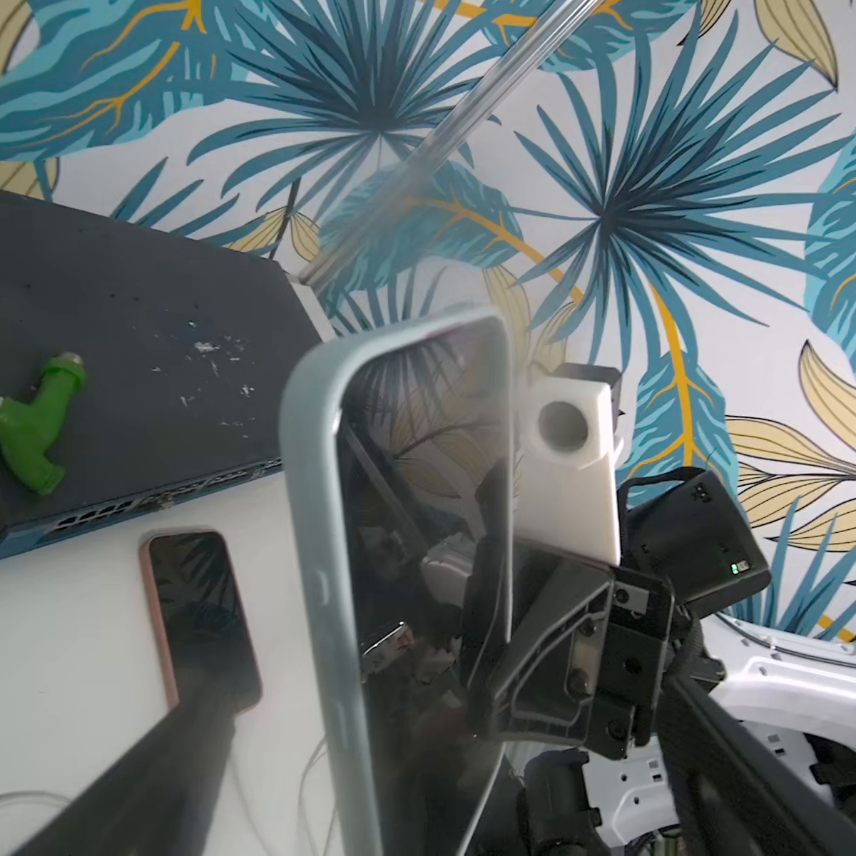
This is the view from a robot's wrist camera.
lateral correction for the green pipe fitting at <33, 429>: left
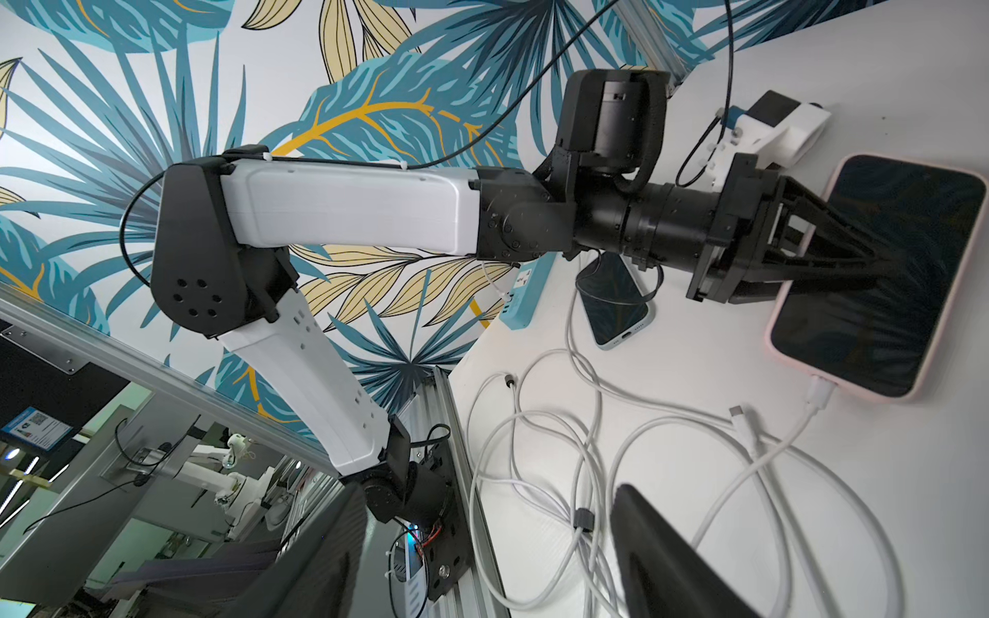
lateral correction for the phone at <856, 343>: right
